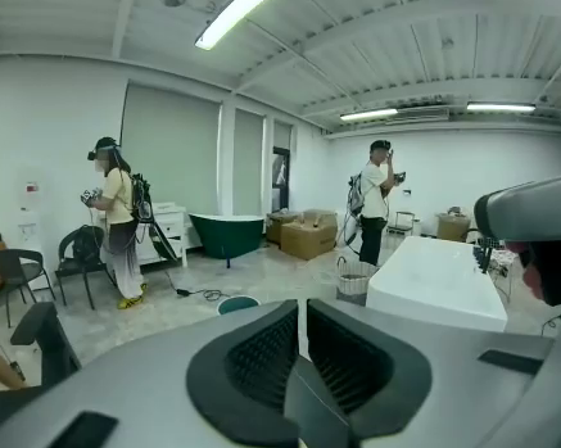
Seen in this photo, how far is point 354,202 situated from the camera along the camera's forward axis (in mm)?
1982

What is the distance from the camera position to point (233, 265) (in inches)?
102.84

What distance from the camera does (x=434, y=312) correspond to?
0.751 metres

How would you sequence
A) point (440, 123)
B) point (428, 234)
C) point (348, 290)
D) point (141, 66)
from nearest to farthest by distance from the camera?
point (348, 290)
point (141, 66)
point (440, 123)
point (428, 234)

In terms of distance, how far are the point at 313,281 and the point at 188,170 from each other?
8.090ft

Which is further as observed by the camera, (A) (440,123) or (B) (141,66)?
(A) (440,123)

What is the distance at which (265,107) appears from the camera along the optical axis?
11.529 feet

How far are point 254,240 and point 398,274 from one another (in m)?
2.373

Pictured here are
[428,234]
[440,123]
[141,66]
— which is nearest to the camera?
[141,66]

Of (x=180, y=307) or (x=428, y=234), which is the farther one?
(x=428, y=234)

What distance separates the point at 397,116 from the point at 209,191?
13.124 feet

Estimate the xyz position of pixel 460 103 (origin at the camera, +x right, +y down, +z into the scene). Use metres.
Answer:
(3.371, -2.259, 2.359)

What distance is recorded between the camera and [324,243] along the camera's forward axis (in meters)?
3.005

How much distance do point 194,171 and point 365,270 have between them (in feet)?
9.196

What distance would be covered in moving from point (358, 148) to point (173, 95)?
13.850ft

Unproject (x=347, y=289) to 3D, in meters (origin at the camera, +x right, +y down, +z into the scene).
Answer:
(0.518, 0.525, 1.444)

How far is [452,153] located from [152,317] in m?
5.480

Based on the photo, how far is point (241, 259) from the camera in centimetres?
279.3

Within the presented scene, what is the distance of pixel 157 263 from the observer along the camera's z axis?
244.5 centimetres

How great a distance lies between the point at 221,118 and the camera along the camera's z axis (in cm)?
302.1

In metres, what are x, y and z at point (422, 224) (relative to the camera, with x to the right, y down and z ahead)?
(3.203, 0.045, 3.720)

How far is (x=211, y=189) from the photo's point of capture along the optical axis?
3.195 m

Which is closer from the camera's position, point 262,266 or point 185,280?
point 185,280
